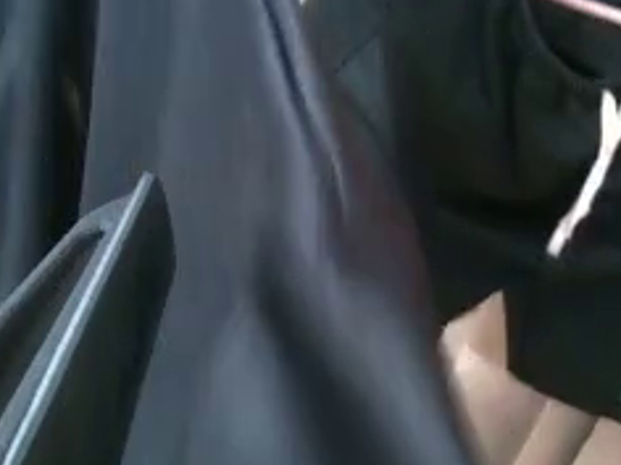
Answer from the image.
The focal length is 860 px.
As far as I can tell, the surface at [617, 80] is 52.0 centimetres from the camera.
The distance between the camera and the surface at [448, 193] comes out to 67.2 centimetres.
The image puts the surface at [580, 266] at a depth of 63.2 centimetres.
